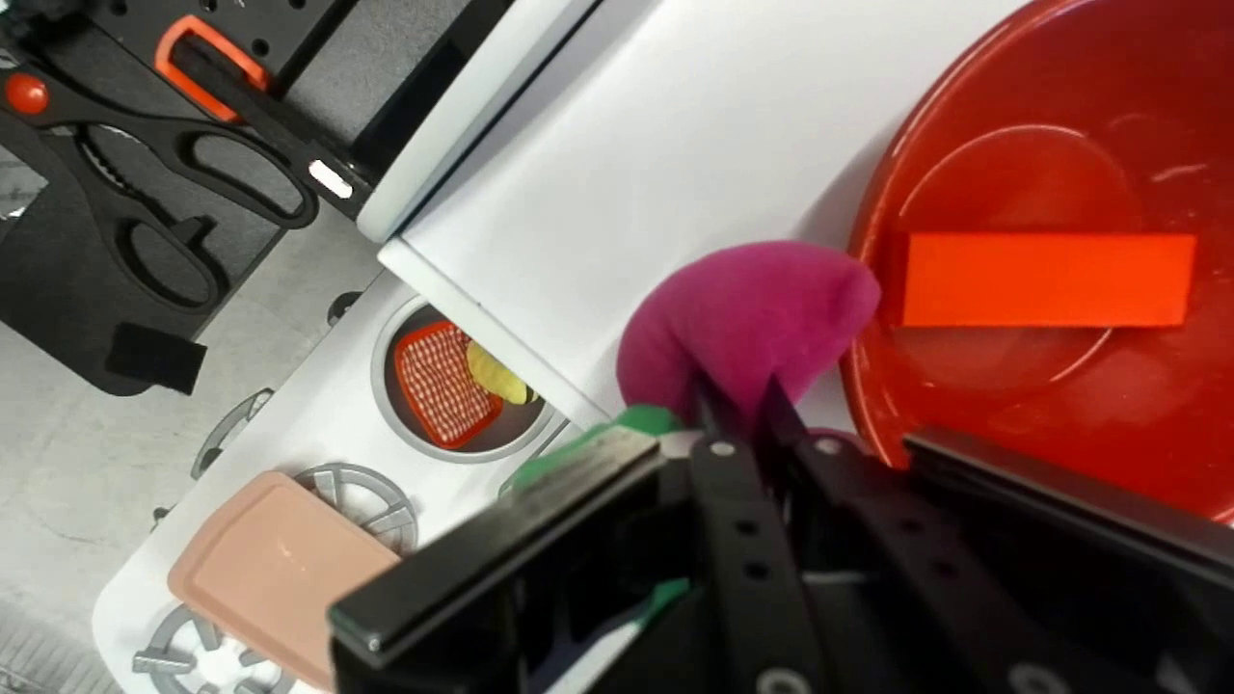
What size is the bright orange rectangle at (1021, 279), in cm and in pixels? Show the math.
Actual size ≈ 8.1 cm
Edges: (904, 279), (1191, 281)
Apparent size = √((1191 − 904)² + (281 − 279)²) = 287 px
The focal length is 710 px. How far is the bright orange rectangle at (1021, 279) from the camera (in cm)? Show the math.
Distance from the camera = focal length × actual size / apparent size = 710 × 8.1 / 287 = 20.0 cm
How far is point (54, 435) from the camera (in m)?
1.06
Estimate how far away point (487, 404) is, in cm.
63.9
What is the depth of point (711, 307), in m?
0.16
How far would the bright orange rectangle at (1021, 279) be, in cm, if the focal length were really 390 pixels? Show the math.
Distance from the camera = focal length × actual size / apparent size = 390 × 8.1 / 287 = 11.0 cm
